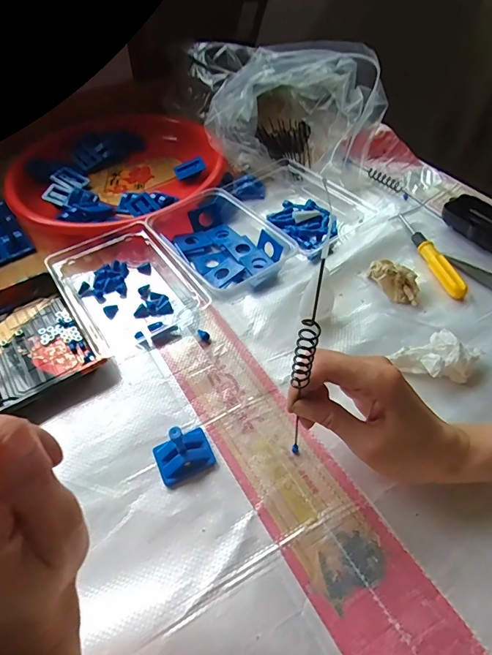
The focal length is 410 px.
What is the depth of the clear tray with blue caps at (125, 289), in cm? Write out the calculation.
Edges: (131, 224), (193, 338)
Actual span ≈ 14.2 cm
Span in the image = √((193 - 131)² + (338 - 224)²) = 130 px
Distance = focal length · actual span / span in the image = 410 · 14.2 / 130 = 44.8 cm
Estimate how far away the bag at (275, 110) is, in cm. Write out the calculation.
Edges: (208, 110), (386, 110)
Actual span ≈ 26.1 cm
Span in the image = 386 - 208 = 178 px
Distance = focal length · actual span / span in the image = 410 · 26.1 / 178 = 60.1 cm
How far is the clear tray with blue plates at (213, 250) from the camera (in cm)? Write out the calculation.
Edges: (186, 198), (269, 282)
Actual span ≈ 13.8 cm
Span in the image = √((269 - 186)² + (282 - 198)²) = 118 px
Distance = focal length · actual span / span in the image = 410 · 13.8 / 118 = 47.9 cm
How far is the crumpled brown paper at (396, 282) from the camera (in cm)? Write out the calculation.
Edges: (367, 272), (419, 293)
Actual span ≈ 5.9 cm
Span in the image = √((419 - 367)² + (293 - 272)²) = 56 px
Distance = focal length · actual span / span in the image = 410 · 5.9 / 56 = 43.2 cm
